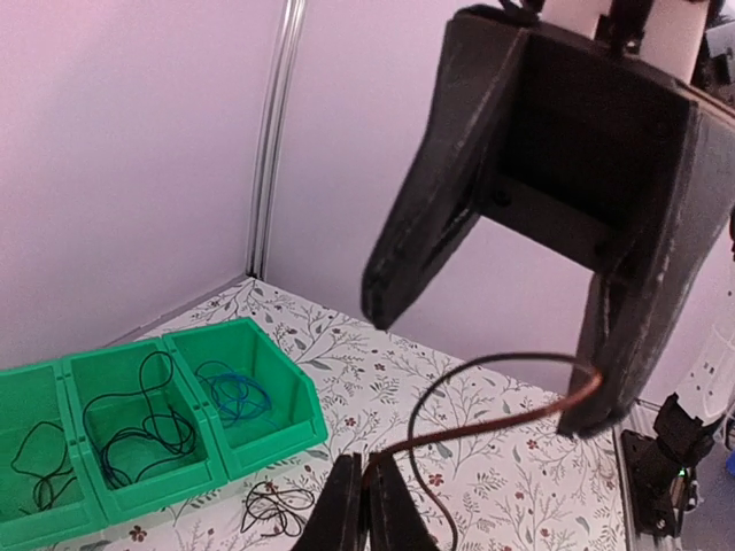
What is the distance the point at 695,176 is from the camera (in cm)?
6.1

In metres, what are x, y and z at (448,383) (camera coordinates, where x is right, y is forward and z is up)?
(0.127, 0.561, -0.170)

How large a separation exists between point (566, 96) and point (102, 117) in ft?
1.597

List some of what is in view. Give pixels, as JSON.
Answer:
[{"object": "thin dark brown cable", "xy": [494, 419]}, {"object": "black cable", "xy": [35, 459]}]

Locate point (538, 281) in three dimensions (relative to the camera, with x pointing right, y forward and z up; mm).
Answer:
(287, 602, -19)

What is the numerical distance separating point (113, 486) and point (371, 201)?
0.568 meters

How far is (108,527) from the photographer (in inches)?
9.79

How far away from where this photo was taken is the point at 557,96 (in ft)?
0.301

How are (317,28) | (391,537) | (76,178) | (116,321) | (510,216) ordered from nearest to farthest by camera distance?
(391,537) < (510,216) < (76,178) < (116,321) < (317,28)

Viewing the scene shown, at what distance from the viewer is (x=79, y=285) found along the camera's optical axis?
1.385 feet

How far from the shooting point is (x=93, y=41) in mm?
317

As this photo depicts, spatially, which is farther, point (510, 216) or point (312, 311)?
point (312, 311)

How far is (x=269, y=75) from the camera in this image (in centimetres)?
63.7

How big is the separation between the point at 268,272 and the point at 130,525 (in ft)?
1.948

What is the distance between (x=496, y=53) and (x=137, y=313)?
0.610 metres

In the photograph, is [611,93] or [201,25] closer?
[611,93]

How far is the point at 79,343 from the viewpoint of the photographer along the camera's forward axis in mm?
442

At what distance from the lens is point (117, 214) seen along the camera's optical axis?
0.451 meters
